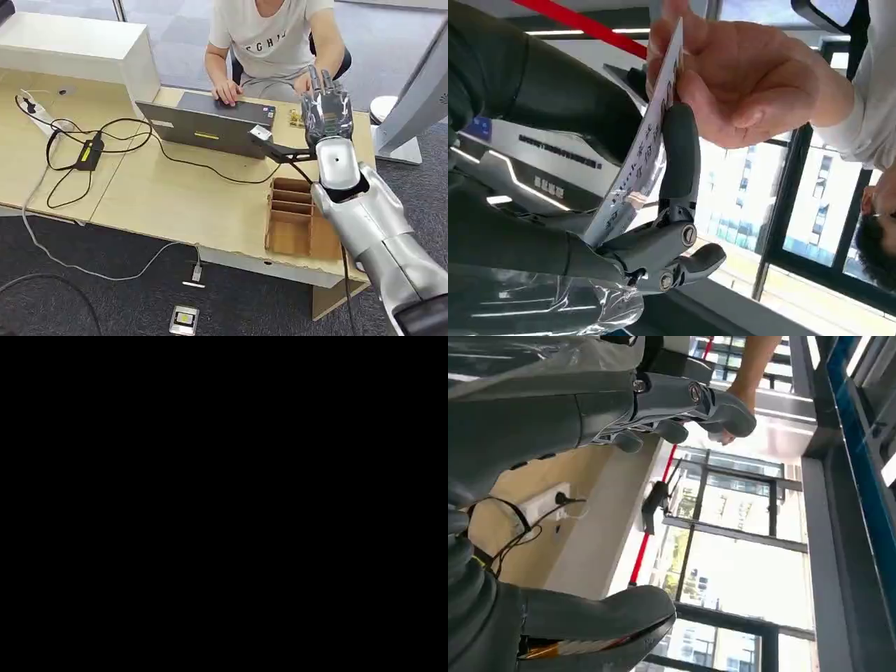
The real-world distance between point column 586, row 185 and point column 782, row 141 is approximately 7 ft.
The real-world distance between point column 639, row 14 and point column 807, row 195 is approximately 8 ft.
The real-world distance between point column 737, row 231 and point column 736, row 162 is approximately 3 ft.
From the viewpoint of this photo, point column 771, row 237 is 11 ft away.
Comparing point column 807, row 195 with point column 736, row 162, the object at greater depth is point column 736, row 162.
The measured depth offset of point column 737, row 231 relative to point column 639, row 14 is 2 ft.
